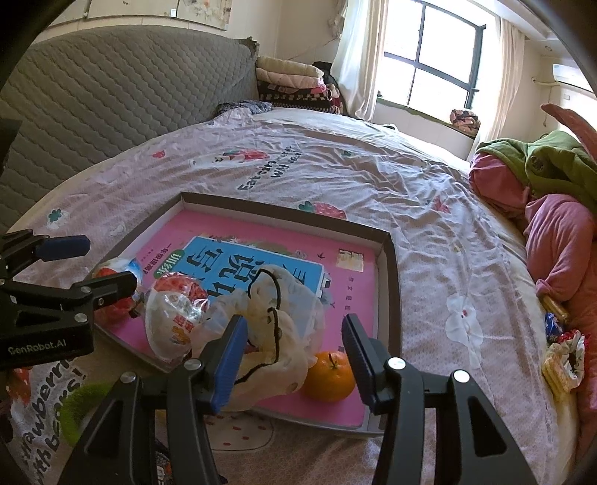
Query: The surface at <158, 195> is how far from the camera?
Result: 33.7 centimetres
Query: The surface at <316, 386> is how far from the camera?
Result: 13.5 centimetres
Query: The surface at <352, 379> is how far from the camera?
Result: 13.7 centimetres
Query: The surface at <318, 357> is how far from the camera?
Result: 14.6 centimetres
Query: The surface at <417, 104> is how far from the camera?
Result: 227.3 centimetres
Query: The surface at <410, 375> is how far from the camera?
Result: 6.6 centimetres
